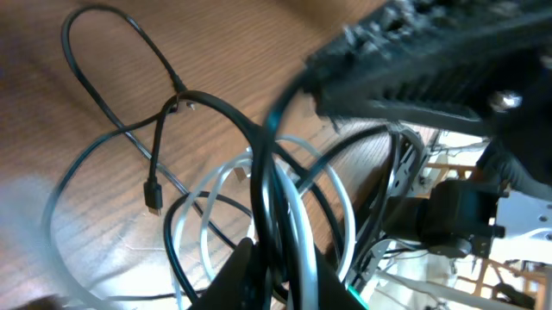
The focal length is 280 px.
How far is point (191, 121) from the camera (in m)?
0.28
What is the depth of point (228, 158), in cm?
30.1
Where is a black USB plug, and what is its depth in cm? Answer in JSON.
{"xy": [152, 188], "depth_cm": 24.3}
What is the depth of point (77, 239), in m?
0.21
